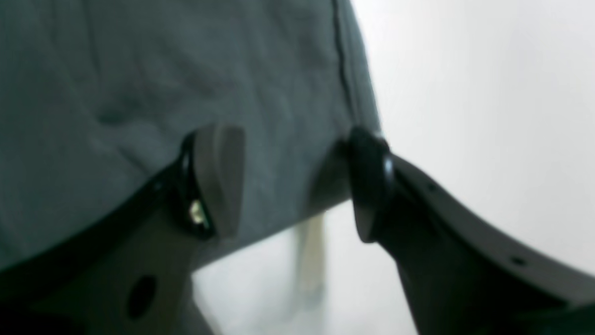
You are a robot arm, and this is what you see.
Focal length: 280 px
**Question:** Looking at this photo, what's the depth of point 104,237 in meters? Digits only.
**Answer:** 0.060

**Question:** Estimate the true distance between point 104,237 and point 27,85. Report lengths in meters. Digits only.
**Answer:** 0.091

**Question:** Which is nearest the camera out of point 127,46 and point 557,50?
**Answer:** point 127,46

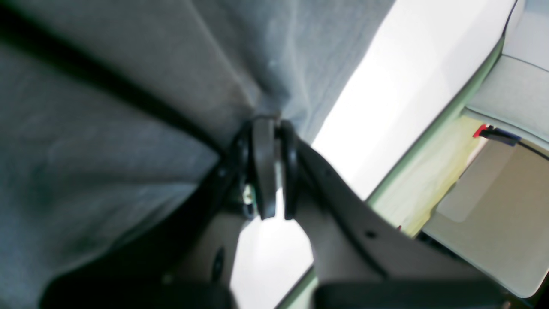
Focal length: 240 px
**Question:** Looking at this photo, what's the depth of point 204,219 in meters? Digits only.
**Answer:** 0.064

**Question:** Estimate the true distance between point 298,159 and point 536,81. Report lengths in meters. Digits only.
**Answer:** 0.442

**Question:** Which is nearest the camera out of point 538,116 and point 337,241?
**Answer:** point 337,241

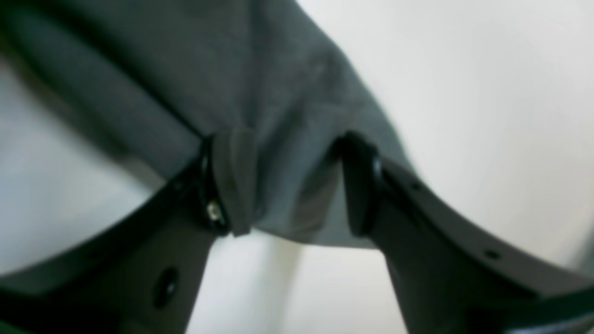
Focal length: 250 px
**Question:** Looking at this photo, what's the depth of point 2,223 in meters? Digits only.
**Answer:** 0.090

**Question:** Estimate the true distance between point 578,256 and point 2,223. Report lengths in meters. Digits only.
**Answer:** 0.594

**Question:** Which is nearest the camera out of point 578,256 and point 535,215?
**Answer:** point 535,215

